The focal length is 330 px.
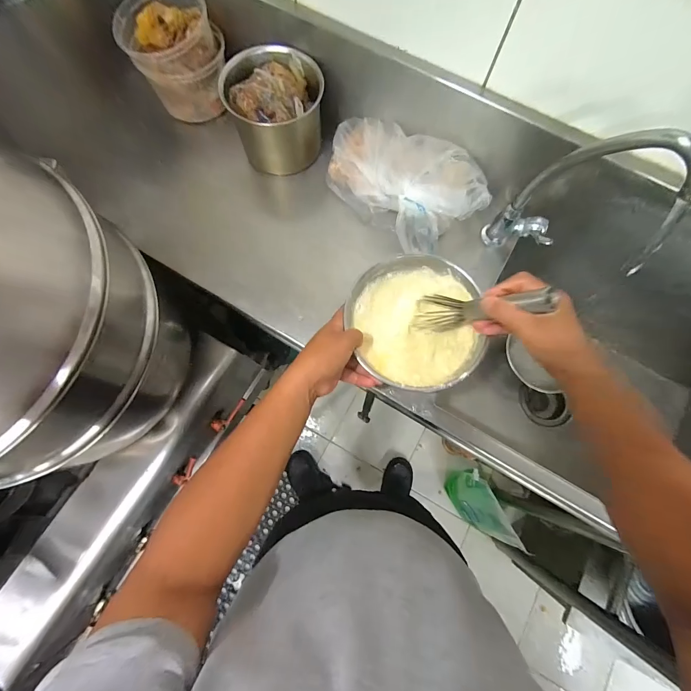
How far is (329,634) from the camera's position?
225 millimetres

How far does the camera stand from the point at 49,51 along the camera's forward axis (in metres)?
0.529

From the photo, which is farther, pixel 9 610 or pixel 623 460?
pixel 9 610

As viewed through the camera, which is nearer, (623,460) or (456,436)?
(623,460)

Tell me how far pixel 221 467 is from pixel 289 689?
17.3 cm

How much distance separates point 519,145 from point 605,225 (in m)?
0.196

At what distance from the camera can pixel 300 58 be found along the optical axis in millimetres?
515

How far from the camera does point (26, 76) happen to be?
52.0cm

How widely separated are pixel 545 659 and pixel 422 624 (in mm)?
1487

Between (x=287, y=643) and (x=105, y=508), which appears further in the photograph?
(x=105, y=508)

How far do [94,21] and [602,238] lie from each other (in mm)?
925

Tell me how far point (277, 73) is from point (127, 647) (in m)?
0.690

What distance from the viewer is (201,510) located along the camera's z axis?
0.973 ft

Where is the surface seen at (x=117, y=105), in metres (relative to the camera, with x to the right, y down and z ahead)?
(-0.436, -0.459, 0.625)

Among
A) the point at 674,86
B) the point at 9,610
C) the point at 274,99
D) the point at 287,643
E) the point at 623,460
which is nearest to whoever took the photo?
the point at 287,643

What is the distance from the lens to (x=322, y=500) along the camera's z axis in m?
1.233

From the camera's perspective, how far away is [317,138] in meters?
0.566

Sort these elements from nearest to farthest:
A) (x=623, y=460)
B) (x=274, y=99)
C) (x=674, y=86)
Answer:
(x=623, y=460) → (x=674, y=86) → (x=274, y=99)

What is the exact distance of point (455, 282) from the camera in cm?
46.2

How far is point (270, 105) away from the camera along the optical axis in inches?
18.92

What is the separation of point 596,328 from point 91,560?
39.69 inches

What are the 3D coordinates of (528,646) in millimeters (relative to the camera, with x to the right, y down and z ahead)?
(645, 1064, 1156)

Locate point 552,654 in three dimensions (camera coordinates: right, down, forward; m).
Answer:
(0.731, 1.090, 1.155)
